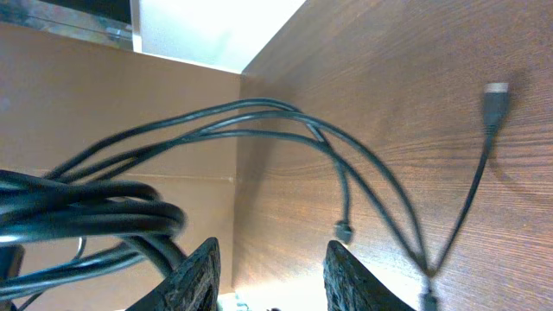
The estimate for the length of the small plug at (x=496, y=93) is 5.0 cm.
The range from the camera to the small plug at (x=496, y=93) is 28.0 cm.
